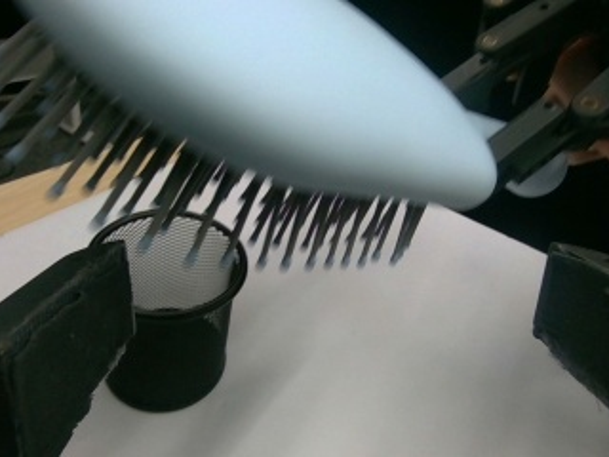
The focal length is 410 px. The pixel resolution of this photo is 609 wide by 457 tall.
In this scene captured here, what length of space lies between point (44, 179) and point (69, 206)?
3.45 inches

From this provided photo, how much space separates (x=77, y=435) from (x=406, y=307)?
0.915 ft

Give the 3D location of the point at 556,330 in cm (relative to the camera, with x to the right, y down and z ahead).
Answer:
(5.1, 2.1, 8.4)

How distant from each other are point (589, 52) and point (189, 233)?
0.231 meters

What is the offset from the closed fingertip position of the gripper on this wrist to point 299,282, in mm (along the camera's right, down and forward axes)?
(-12, 42, 268)

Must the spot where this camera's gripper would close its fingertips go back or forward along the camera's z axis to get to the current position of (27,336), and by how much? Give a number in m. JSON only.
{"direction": "back", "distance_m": 0.057}

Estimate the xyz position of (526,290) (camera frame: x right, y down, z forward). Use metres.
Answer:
(0.241, 0.067, 0.451)

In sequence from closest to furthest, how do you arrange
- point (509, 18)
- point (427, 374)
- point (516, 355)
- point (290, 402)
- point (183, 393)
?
point (509, 18)
point (183, 393)
point (290, 402)
point (427, 374)
point (516, 355)

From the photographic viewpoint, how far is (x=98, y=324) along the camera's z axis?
73 mm

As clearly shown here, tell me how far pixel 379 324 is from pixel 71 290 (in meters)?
0.325

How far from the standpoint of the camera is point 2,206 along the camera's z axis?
40.2cm

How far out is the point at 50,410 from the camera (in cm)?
6.1

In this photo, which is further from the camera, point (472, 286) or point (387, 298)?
point (472, 286)

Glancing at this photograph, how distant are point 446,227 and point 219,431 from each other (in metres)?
0.362

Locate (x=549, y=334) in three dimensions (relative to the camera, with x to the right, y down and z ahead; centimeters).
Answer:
(5.1, 2.2, 8.6)

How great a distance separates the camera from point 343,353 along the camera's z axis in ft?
1.090

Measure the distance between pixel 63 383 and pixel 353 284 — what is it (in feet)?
1.129

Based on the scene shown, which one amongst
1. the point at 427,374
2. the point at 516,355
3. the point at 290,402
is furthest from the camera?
the point at 516,355

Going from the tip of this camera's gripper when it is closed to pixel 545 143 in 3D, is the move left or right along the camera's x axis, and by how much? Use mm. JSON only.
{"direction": "right", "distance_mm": 72}

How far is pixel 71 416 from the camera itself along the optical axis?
6.6cm

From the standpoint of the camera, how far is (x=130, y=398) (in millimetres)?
258

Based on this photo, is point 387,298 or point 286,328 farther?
point 387,298

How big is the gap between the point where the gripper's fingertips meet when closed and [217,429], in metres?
0.202

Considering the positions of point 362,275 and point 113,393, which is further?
point 362,275

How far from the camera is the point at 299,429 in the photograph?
0.901ft

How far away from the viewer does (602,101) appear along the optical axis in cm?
13.0

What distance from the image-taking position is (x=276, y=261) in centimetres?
39.9
